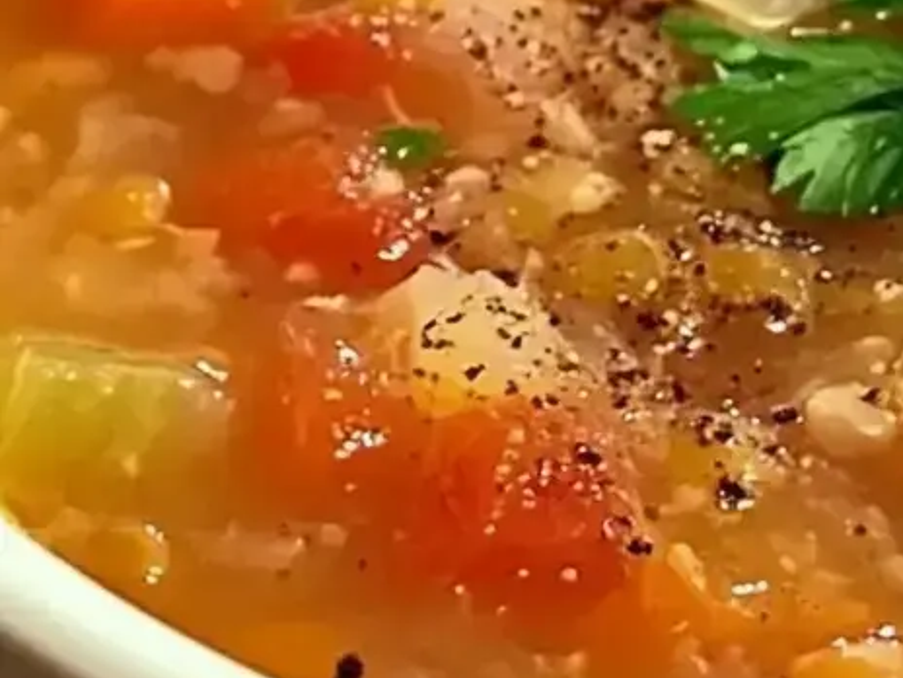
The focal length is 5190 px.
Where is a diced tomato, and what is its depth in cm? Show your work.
Pixel: (442, 476)
Endpoints: (246, 380), (629, 562)
Span in the image = √((629 − 246)² + (562 − 380)²) = 424 px
True span ≈ 2.7 cm
Depth = focal length × true span ÷ span in the image = 5190 × 2.7 ÷ 424 = 33.0 cm
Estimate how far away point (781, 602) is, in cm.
32.7
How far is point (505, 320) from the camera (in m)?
0.342
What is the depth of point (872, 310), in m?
0.349
